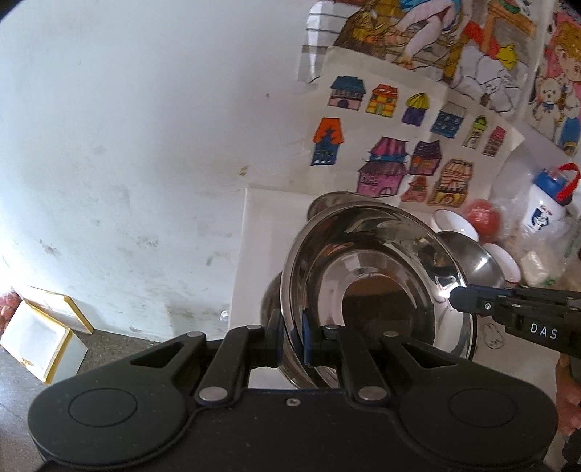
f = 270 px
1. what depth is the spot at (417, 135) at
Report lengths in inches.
Approximately 13.8 in.
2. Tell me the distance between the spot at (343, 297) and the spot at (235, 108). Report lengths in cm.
That's roughly 28.9 cm.
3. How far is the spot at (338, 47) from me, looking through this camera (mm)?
Somewhere near 269 mm.
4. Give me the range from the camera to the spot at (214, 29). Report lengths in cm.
About 24.6 cm.
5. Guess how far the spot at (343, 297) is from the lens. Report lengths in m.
Its depth is about 0.195 m.
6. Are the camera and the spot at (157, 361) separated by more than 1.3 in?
Yes
